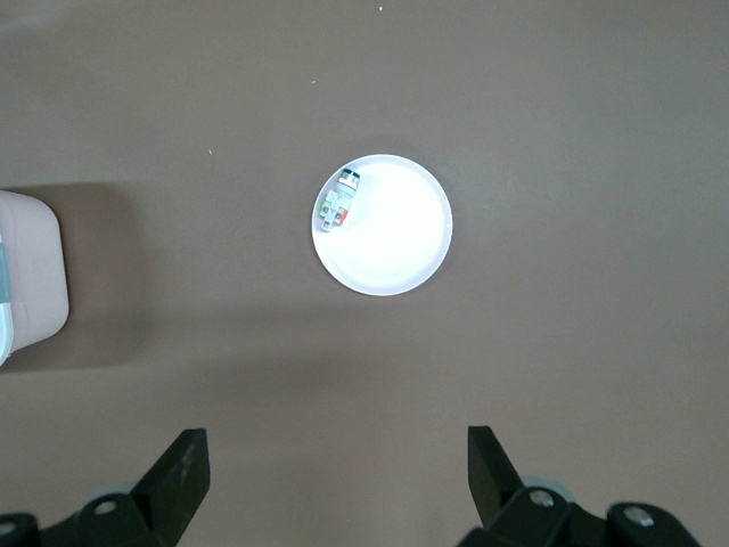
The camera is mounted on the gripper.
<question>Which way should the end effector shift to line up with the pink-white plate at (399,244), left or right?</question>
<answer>Right for the pink-white plate at (399,244).</answer>
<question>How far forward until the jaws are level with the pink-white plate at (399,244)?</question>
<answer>Roughly 44.0 centimeters ahead of the tips.</answer>
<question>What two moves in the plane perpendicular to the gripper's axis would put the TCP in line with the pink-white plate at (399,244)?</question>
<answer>Shift 5.8 centimeters right and 5.1 centimeters up.</answer>
